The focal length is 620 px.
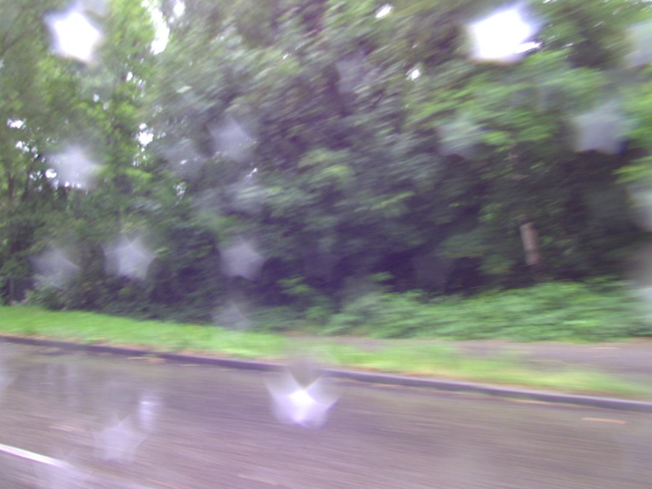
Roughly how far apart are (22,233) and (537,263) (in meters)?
23.4

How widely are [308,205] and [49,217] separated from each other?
19.4 meters

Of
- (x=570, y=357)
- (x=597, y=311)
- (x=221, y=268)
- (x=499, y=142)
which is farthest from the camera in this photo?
(x=221, y=268)

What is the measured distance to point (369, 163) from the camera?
13.7m

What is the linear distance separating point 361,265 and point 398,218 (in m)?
1.96

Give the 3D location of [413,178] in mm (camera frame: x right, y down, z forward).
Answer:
(1929, -1455, 14436)

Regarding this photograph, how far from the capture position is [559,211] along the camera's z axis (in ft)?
61.2

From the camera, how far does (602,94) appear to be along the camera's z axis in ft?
44.1

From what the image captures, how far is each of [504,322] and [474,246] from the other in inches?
108

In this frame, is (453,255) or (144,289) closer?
(453,255)

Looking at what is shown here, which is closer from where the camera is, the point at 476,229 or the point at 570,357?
the point at 570,357

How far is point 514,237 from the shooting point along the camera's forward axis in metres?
14.5

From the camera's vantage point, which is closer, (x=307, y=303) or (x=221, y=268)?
(x=307, y=303)

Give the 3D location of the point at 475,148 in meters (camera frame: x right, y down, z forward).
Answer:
(3.06, -1.94, 13.43)

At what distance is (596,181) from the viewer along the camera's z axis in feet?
49.3

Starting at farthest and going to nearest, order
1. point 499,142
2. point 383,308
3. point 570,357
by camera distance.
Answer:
point 499,142, point 383,308, point 570,357

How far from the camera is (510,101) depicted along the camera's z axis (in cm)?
1235

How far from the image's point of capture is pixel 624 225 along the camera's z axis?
15.1 meters

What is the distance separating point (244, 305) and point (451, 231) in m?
5.30

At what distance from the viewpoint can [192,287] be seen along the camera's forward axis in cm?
1790

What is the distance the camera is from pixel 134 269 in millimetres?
19718

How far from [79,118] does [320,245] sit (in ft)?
23.2

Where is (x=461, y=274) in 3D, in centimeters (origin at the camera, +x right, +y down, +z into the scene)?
(325, 72, 1572)
